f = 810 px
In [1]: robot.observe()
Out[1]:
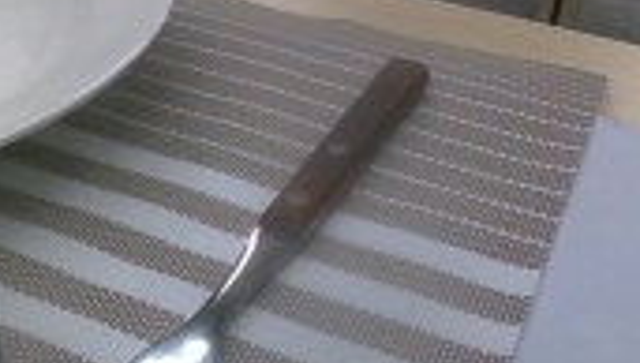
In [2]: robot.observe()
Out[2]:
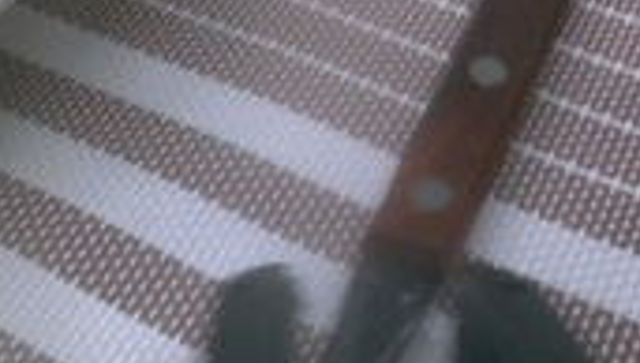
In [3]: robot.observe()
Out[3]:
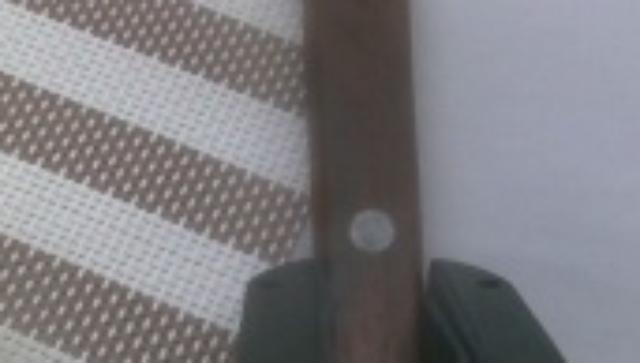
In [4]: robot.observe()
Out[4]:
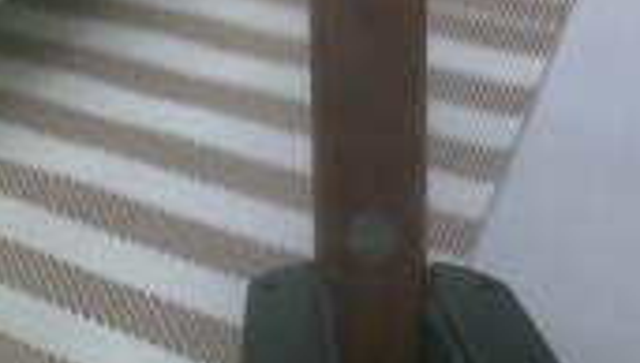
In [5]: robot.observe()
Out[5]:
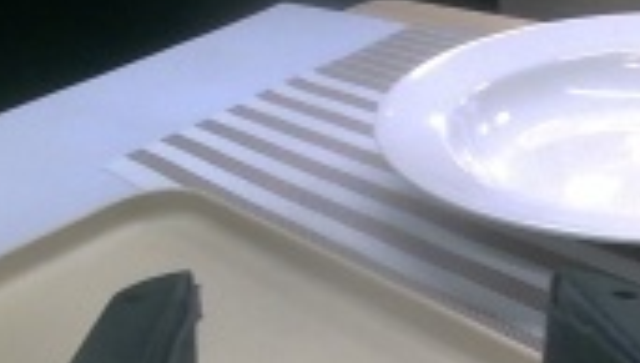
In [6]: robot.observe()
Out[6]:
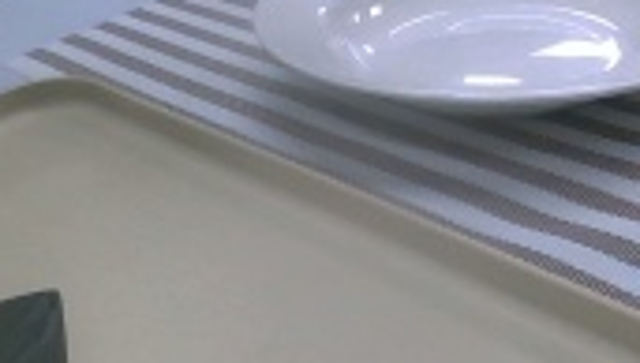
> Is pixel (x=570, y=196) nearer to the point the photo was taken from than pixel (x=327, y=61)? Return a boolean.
true
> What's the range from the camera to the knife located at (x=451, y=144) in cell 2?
13.0 cm
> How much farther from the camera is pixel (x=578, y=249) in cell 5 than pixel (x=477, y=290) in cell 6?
6.5 cm
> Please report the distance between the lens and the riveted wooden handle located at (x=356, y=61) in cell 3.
9.6 cm
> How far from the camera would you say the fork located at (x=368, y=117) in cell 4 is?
8.8 cm
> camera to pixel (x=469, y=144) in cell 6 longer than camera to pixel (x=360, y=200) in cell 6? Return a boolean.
true
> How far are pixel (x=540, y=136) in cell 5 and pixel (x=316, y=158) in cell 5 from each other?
10.5 cm
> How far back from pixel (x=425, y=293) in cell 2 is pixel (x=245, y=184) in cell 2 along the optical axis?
2.2 cm
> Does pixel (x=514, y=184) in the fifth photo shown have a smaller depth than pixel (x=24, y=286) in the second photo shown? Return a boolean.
false
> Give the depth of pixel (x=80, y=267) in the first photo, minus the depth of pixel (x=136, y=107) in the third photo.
9.3 cm
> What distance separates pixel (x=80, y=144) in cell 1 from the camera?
25.8 cm
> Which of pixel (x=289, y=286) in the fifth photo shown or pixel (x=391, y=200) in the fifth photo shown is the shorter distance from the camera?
pixel (x=289, y=286) in the fifth photo shown
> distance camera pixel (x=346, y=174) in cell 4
8.8 cm
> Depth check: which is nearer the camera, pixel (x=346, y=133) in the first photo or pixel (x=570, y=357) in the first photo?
pixel (x=570, y=357) in the first photo
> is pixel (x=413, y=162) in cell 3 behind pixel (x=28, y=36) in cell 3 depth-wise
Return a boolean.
false
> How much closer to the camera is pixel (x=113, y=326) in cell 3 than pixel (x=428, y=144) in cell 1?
16.0 cm
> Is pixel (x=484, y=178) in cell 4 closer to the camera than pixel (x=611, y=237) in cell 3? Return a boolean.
false
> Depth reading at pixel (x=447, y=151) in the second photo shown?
12.9 cm
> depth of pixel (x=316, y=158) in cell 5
40.0 cm
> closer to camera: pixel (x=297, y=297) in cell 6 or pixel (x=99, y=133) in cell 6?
pixel (x=297, y=297) in cell 6
